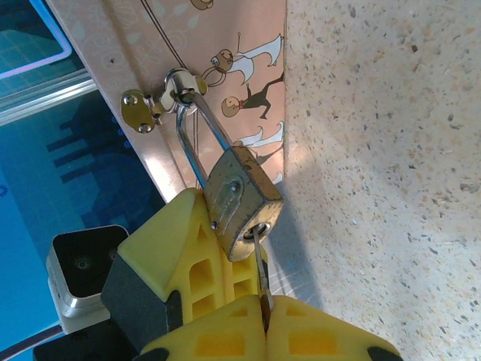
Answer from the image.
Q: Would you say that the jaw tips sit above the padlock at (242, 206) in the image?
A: no
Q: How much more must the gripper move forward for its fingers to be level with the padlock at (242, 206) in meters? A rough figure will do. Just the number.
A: 0.02
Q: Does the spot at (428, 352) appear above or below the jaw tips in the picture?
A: below
